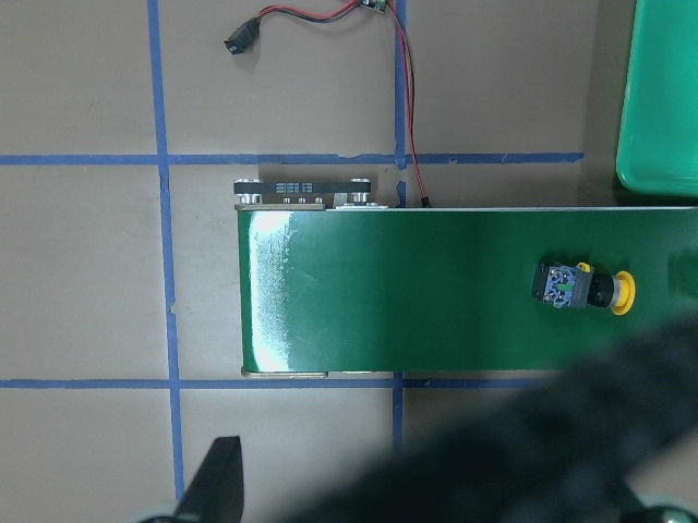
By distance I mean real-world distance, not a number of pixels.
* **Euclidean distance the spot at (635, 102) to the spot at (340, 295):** 13.1 in
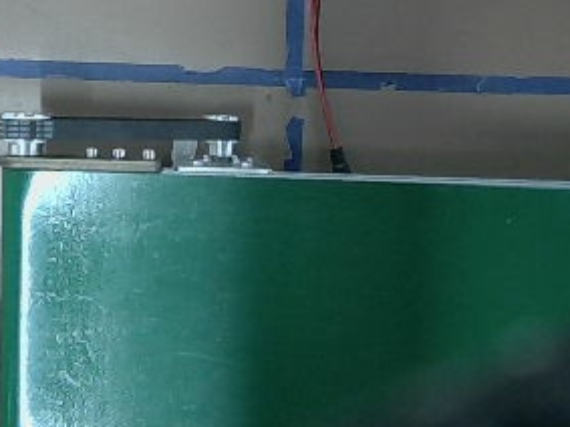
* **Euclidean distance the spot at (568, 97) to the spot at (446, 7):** 3.4 in
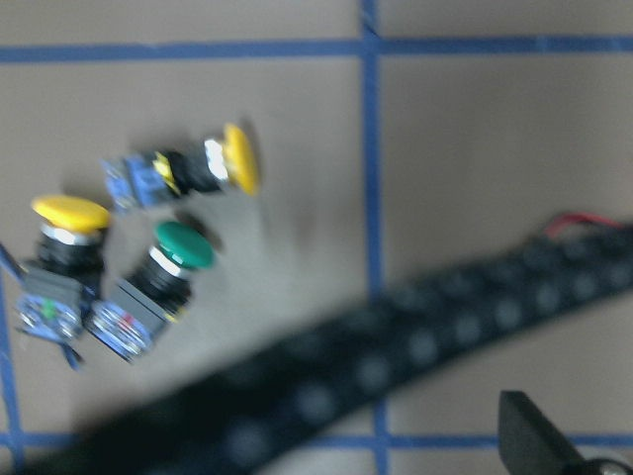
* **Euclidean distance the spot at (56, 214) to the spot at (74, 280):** 1.5 in
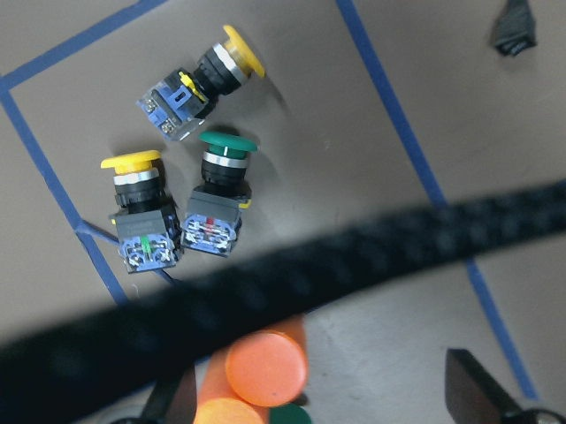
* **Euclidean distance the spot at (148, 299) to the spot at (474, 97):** 10.8 in
